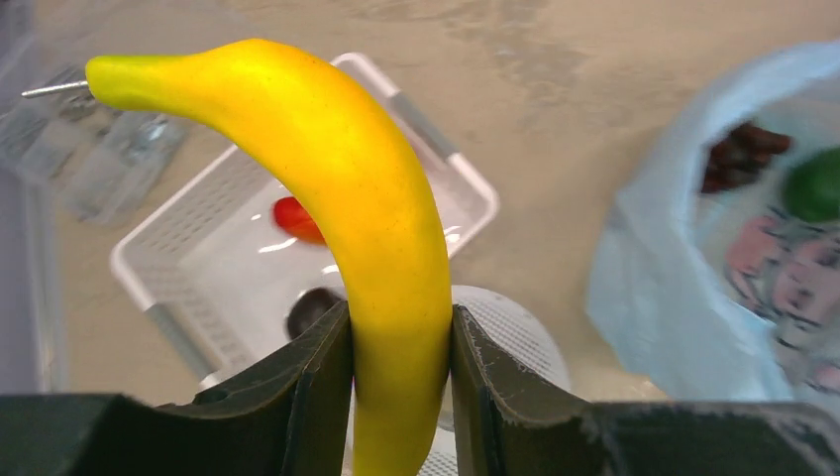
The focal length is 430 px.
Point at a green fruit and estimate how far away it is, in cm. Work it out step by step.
Location: (812, 182)
Endpoints: (810, 159), (810, 222)
Size in pixels = 222 - 159 = 63 px
Physical size ≈ 6.3 cm
Depth = focal length · physical size / size in pixels = 430 · 6.3 / 63 = 43.0 cm
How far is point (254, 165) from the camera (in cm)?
42.6
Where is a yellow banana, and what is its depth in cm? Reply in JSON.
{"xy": [252, 88], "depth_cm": 9.9}
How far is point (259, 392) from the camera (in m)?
0.073
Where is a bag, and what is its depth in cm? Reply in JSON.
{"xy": [698, 324], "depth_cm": 23.4}
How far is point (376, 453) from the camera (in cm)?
13.5
